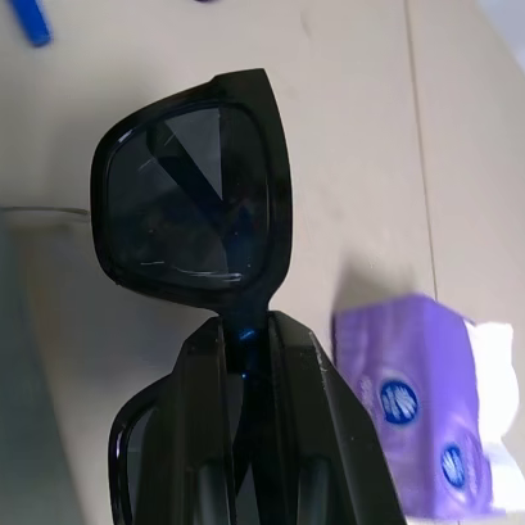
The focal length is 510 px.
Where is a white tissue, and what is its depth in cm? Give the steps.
Pixel: (490, 339)
Edge pixels: (489, 324), (511, 511)
Apparent size = √((511 - 489)² + (511 - 324)²) = 188 px
Real size ≈ 10.9 cm
Depth = focal length × real size / apparent size = 510 × 10.9 / 188 = 29.6 cm
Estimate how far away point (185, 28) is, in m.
0.27
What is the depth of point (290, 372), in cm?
10.2
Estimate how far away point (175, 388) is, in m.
0.10
